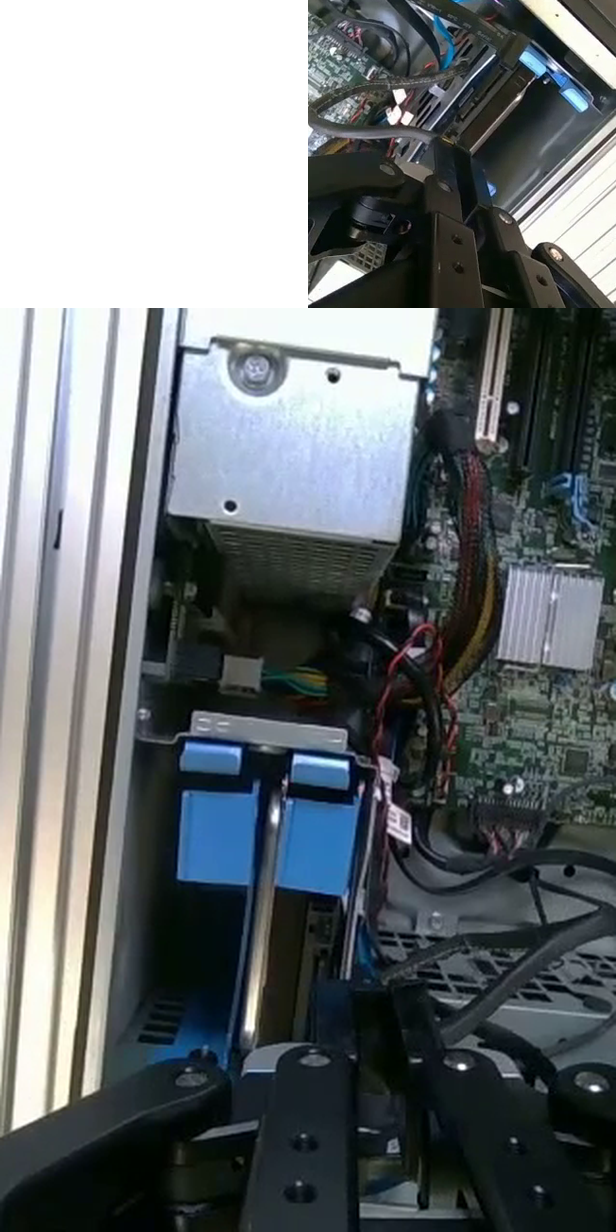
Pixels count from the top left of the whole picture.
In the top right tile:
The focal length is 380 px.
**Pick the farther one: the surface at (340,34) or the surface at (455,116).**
surface at (340,34)

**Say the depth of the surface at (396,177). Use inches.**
4.3

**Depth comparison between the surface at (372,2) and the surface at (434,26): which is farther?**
surface at (372,2)

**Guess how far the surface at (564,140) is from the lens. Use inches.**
9.1

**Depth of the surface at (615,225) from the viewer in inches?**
17.1

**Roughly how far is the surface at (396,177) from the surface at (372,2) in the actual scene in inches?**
10.0

